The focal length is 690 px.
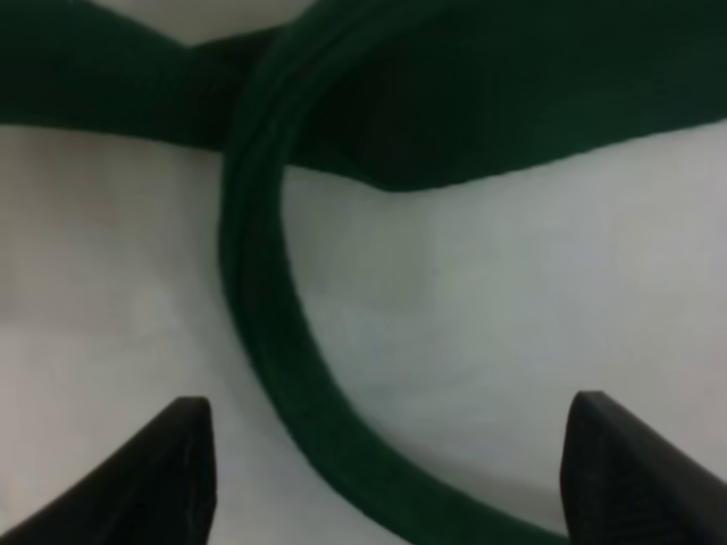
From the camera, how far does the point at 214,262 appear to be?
0.18 metres

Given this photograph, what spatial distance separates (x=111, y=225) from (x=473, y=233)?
0.09 metres

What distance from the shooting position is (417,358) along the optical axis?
0.584 ft

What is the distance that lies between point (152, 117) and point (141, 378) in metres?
0.07

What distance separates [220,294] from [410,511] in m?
0.07

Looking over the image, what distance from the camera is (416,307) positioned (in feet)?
0.57

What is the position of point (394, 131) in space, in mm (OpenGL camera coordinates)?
(8, 33, -164)

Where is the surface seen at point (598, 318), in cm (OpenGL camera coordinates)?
(5.8, -1.2, -17.2)

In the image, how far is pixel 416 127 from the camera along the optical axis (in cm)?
16.4

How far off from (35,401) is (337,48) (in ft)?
0.40

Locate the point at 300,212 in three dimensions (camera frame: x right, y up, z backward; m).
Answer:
(-0.015, 0.014, -0.172)

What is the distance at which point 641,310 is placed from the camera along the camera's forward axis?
171 millimetres

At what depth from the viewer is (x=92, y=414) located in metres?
0.19

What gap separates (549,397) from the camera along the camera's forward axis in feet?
0.58

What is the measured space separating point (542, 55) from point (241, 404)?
0.377 feet

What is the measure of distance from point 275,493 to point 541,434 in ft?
0.24

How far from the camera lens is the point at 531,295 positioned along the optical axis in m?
0.17

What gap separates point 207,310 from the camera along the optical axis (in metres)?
0.18
